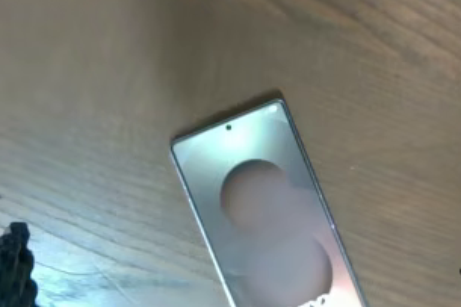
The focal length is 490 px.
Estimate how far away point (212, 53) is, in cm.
32.0
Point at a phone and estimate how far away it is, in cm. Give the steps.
Position in the image: (259, 207)
Opposite edges: (215, 261), (330, 215)
Size in the image = sqrt((330 - 215)**2 + (261 - 215)**2) = 124 px
Physical size ~ 7.8 cm
Distance from the camera = focal length * physical size / size in the image = 490 * 7.8 / 124 = 30.8 cm
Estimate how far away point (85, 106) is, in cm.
29.9
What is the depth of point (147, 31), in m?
0.312
